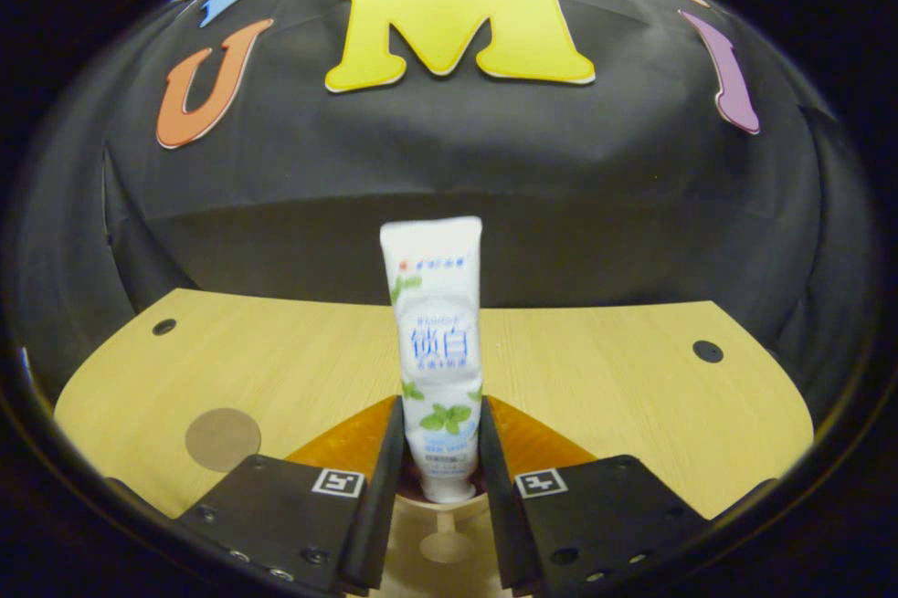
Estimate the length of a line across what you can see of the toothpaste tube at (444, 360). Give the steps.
True size ≈ 3.2 cm
Edges: (399, 360), (480, 360)
Size in pixels = 480 − 399 = 81 px
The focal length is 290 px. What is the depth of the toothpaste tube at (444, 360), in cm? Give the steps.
Depth = focal length × true size / size in pixels = 290 × 3.2 / 81 = 11.5 cm
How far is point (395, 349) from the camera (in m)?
0.356
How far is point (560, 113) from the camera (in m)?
0.284
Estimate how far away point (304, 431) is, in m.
0.219
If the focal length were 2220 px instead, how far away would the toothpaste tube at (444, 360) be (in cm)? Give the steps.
Depth = focal length × true size / size in pixels = 2220 × 3.2 / 81 = 87.7 cm
